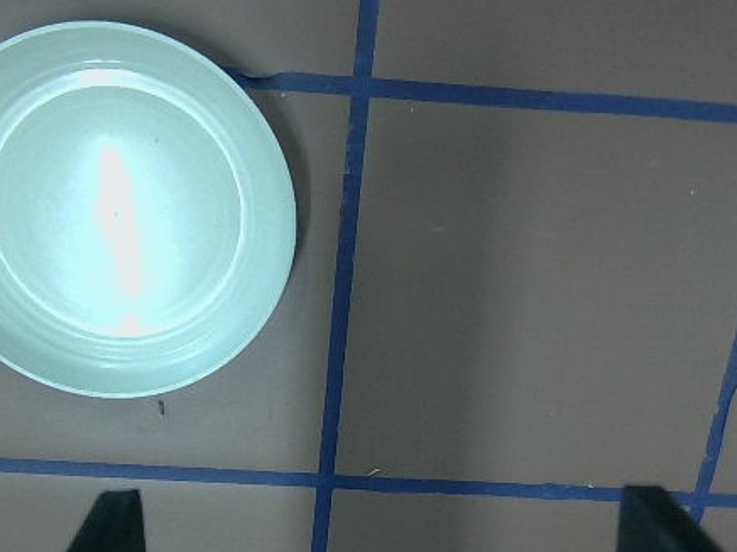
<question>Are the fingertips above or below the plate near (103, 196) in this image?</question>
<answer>In the image, the fingertips are below the plate near (103, 196).</answer>
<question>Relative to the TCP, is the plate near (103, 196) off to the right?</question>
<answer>No.</answer>
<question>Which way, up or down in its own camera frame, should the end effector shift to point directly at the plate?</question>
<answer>Shift up, then it points at the plate.</answer>
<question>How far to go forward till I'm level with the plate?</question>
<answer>27.6 centimetres from the fingertips.</answer>
